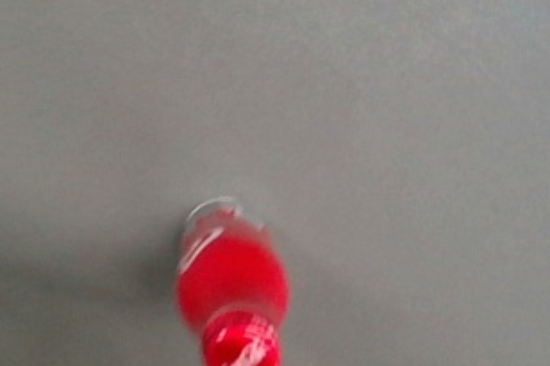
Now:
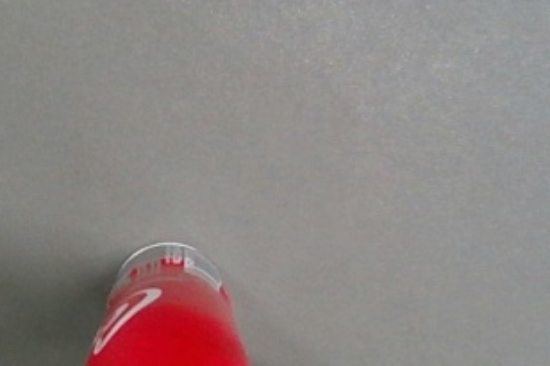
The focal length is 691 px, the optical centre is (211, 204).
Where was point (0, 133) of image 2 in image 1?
[84, 130]
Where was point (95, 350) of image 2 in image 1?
[178, 275]
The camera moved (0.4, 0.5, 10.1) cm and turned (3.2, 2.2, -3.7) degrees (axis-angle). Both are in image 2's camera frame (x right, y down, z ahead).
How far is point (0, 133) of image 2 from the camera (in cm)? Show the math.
Match in image 1: (84, 130)
Lens distortion: small
With the camera's turn undone = (84, 130) rotated by (-3.2, -2.2, 3.7) degrees = (61, 159)
Disparity in x = 61 - 0 = 61 px
Pixels from centre = 61 - 211 = -150 px
Depth = (focal length * move right - pixels from centre * move ahead) / disparity = (691 * 0.4 - (-150) * 10.1) / 61 = (276.4 - (-1515)) / 61 = 1791.4 / 61 = 29.4 cm
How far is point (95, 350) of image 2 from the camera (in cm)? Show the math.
Match in image 1: (178, 275)
Lens distortion: small
With the camera's turn undone = (178, 275) rotated by (-3.2, -2.2, 3.7) degrees = (145, 311)
Disparity in x = 145 - 95 = 50 px
Pixels from centre = 145 - 211 = -66 px
Depth = (focal length * move right - pixels from centre * move ahead) / disparity = (691 * 0.4 - (-66) * 10.1) / 50 = (276.4 - (-666.6)) / 50 = 943 / 50 = 18.9 cm
